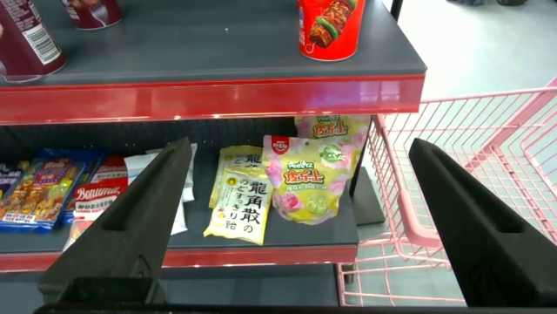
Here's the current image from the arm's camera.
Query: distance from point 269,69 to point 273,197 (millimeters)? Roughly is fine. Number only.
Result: 393
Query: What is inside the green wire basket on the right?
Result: The wire basket is pink, and looks empty.
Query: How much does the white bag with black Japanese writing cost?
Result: I can't tell its price from the photo.
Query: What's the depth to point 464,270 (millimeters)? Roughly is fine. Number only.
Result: 89
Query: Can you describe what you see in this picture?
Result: Two dark gripper fingers reach toward a dark store shelf with red edges that holds snack bags and red containers, next to a pink wire basket.
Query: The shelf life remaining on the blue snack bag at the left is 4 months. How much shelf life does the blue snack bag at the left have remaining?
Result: The blue snack bag has 4 months of shelf life remaining.
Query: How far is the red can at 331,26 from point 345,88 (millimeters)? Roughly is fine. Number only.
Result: 63
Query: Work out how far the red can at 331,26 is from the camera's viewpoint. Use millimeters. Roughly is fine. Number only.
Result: 282
